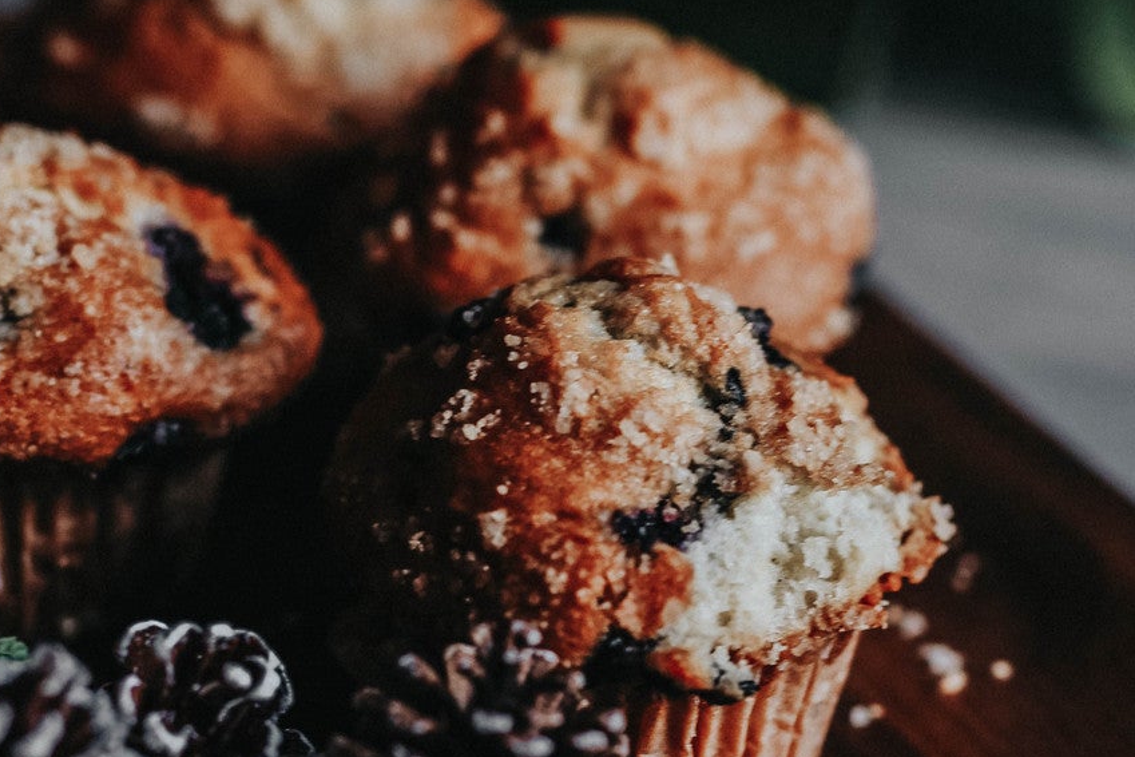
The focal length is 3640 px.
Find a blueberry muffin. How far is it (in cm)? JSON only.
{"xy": [638, 520], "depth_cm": 50.7}
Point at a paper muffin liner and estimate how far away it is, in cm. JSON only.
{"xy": [15, 534], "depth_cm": 55.4}
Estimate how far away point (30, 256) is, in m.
0.541
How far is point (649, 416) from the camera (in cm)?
51.4
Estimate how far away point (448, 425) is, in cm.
51.8
